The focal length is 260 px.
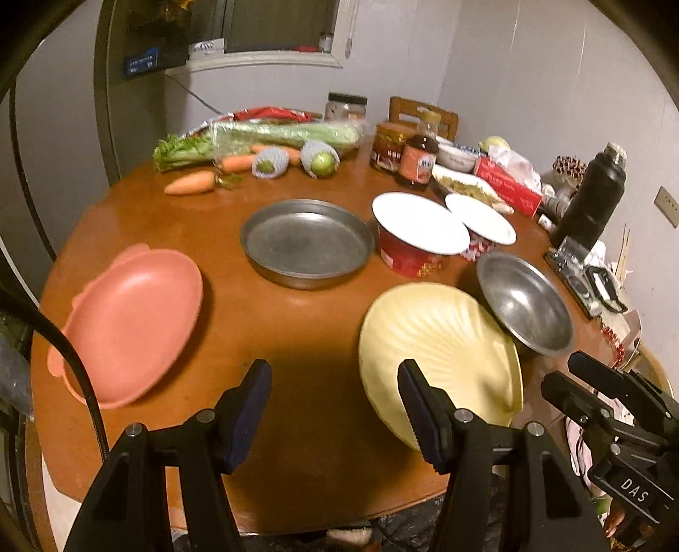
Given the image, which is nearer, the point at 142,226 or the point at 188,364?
the point at 188,364

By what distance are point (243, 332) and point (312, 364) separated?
0.061 metres

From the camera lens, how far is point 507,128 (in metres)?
0.795

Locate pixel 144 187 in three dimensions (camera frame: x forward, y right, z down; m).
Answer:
(0.344, -0.346, -0.198)

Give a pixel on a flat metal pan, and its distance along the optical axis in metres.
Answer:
[306, 242], 0.281 metres

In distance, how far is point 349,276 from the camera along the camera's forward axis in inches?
9.49

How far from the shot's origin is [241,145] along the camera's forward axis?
385mm

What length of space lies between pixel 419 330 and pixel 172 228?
0.306 m

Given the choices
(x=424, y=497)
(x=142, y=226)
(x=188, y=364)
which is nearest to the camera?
(x=424, y=497)

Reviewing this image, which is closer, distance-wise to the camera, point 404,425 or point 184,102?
point 404,425

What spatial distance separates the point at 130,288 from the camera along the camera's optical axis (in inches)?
7.46

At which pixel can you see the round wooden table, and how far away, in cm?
[263,322], 20.7 cm

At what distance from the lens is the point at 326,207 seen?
0.305m

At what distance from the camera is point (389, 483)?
13.7 centimetres

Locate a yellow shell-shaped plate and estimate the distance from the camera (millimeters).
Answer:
(437,344), 207 millimeters

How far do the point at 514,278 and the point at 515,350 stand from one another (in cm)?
12.5

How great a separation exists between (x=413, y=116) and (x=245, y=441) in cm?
150.7

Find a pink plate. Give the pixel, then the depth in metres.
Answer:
(131, 322), 0.175 metres

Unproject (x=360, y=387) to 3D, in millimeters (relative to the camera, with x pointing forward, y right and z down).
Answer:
(183, 18, 66)

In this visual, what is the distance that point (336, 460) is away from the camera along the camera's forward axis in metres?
0.145

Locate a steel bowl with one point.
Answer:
(524, 301)

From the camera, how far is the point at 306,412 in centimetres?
16.5
